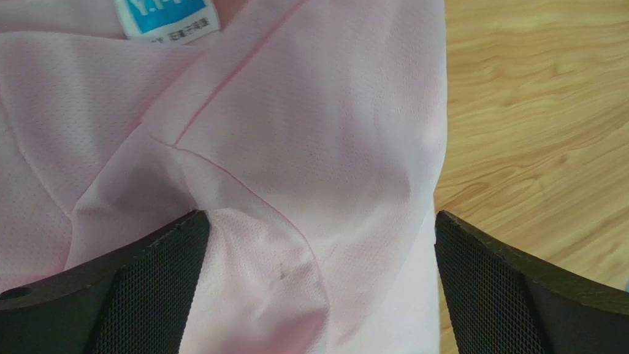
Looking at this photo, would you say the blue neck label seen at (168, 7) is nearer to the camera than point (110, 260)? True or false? False
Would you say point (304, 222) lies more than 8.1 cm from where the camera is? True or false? True
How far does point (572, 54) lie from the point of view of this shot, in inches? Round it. 9 in from the camera.
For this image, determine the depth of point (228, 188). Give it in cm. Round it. Maybe 14 cm.
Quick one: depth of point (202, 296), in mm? Its depth is about 157 mm.
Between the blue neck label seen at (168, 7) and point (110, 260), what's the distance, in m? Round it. Estimated: 0.07 m.
